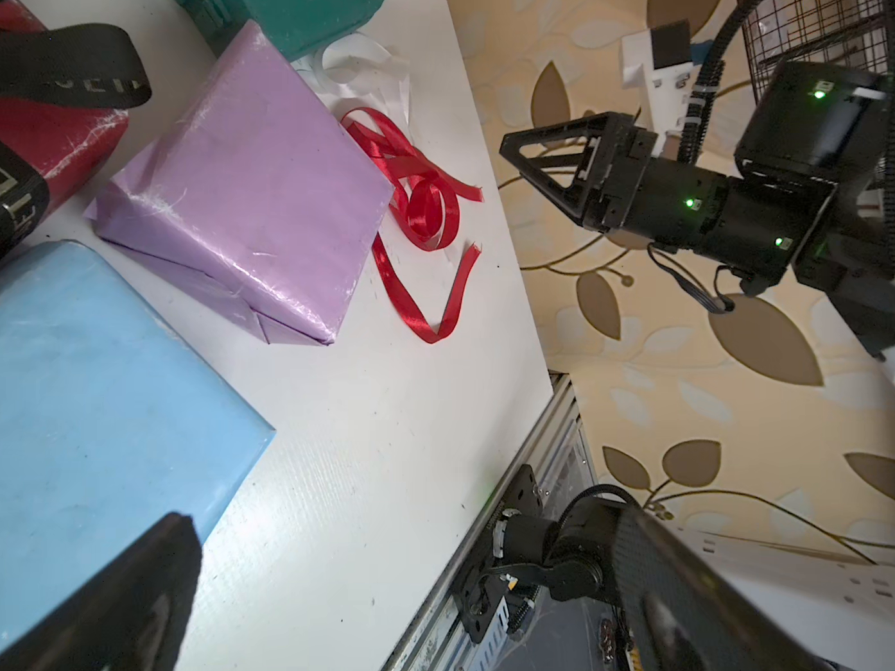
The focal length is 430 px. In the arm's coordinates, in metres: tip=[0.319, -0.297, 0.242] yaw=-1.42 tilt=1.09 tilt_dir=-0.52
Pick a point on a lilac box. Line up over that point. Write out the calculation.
Lilac box: pixel (244, 207)
Where the gripper would land: (151, 487)
Error right in the picture ≈ 0.024 m
Error up in the picture ≈ 0.131 m
Picture right, in the arm's axes = (cos(yaw), sin(yaw)) = (cos(-1.42), sin(-1.42)) = (0.150, -0.989)
Picture up, in the arm's axes = (-sin(yaw), cos(yaw)) = (0.989, 0.150)
Move = error right × picture right + error up × picture up = 0.024 × (0.150, -0.989) + 0.131 × (0.989, 0.150) = (0.133, -0.004) m
Goal = tip + move = (0.319, -0.297) + (0.133, -0.004) = (0.452, -0.301) m
Length of the move = √(0.133² + (-0.004)²) = 0.133 m
Already lined up (within 0.02 m)? 0.133 ≥ 0.02, so no
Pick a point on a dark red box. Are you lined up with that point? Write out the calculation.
Dark red box: pixel (43, 138)
Where the gripper would land: (151, 487)
Error right in the picture ≈ -0.062 m
Error up in the picture ≈ 0.128 m
Picture right, in the arm's axes = (cos(yaw), sin(yaw)) = (cos(-1.42), sin(-1.42)) = (0.150, -0.989)
Picture up, in the arm's axes = (-sin(yaw), cos(yaw)) = (0.989, 0.150)
Move = error right × picture right + error up × picture up = -0.062 × (0.150, -0.989) + 0.128 × (0.989, 0.150) = (0.117, 0.081) m
Goal = tip + move = (0.319, -0.297) + (0.117, 0.081) = (0.436, -0.216) m
Length of the move = √(0.117² + 0.081²) = 0.142 m
Lined up (within 0.02 m)? 0.142 ≥ 0.02, so no
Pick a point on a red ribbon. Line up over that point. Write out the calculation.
Red ribbon: pixel (424, 210)
Where the gripper would land: (151, 487)
Error right in the picture ≈ 0.256 m
Error up in the picture ≈ 0.237 m
Picture right, in the arm's axes = (cos(yaw), sin(yaw)) = (cos(-1.42), sin(-1.42)) = (0.150, -0.989)
Picture up, in the arm's axes = (-sin(yaw), cos(yaw)) = (0.989, 0.150)
Move = error right × picture right + error up × picture up = 0.256 × (0.150, -0.989) + 0.237 × (0.989, 0.150) = (0.273, -0.218) m
Goal = tip + move = (0.319, -0.297) + (0.273, -0.218) = (0.592, -0.515) m
Length of the move = √(0.273² + (-0.218)²) = 0.349 m
Already lined up (within 0.02 m)? 0.349 ≥ 0.02, so no
